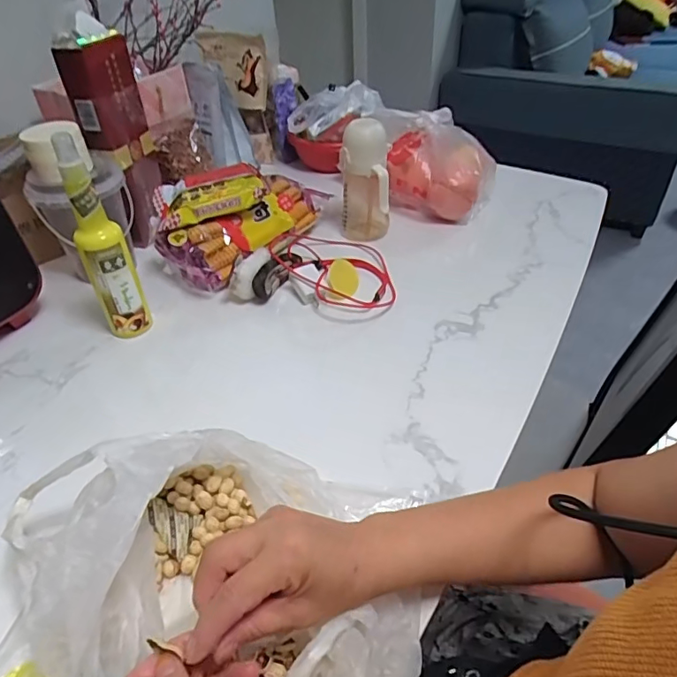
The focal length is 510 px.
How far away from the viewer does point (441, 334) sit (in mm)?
620

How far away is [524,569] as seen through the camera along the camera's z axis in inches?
14.32

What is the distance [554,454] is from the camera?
32.87 inches

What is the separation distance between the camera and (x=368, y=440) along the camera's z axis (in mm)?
631

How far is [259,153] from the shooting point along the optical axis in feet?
3.429

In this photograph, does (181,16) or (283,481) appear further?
(181,16)

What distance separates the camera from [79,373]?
600mm

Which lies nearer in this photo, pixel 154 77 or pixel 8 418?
pixel 8 418

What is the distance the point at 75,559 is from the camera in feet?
1.062

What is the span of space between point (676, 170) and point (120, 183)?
225.0 centimetres

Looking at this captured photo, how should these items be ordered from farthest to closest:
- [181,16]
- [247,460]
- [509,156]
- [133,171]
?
[509,156], [181,16], [133,171], [247,460]

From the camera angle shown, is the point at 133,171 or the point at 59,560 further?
the point at 133,171

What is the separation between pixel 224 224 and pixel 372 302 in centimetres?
24.2

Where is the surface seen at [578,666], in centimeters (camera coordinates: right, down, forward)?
(11.6, 15.8, 24.5)

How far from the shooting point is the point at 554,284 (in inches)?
27.08

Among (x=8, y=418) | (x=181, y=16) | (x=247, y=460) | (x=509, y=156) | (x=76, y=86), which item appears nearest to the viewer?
(x=247, y=460)

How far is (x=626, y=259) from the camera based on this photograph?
2.155m

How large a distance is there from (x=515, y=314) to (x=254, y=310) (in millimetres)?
338

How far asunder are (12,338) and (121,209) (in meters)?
0.223

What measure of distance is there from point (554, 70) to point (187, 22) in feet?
5.793

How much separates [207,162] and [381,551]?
768 mm

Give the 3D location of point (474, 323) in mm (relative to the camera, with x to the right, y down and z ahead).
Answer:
(170, -19, 636)

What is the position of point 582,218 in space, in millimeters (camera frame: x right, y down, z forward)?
(388, -190, 805)
